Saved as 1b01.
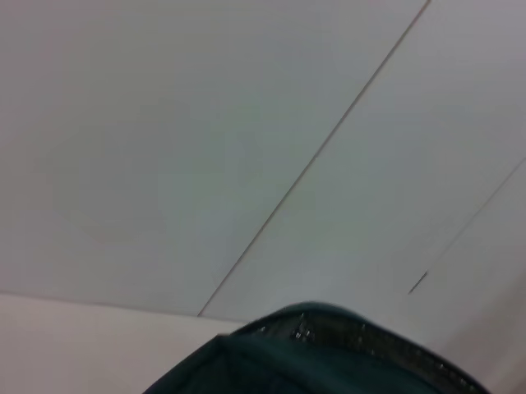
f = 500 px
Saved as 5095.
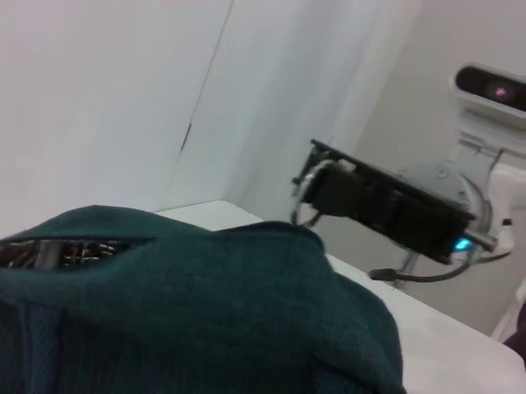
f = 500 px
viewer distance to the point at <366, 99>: 63 inches.
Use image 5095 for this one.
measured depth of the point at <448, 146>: 68 inches.
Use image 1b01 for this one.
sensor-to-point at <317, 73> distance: 18 inches.
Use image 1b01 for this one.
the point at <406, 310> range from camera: 33 inches.
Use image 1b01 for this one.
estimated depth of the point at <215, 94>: 16 inches.
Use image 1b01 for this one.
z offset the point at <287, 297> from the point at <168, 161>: 8 inches.
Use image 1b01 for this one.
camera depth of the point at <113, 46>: 14 inches.
